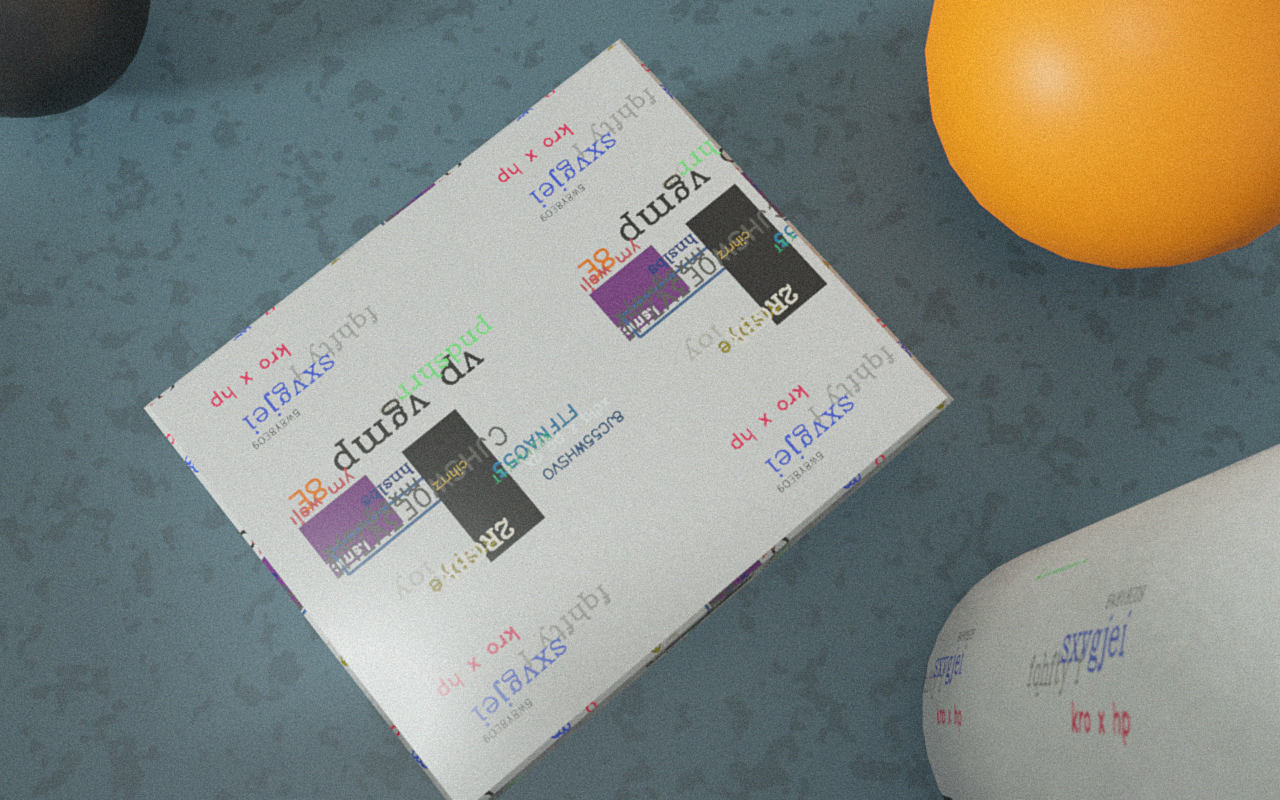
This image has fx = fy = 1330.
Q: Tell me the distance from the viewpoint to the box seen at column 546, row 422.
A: 18.9 cm
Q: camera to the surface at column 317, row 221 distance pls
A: 22.6 cm
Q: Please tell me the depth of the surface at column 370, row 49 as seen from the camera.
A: 23.3 cm
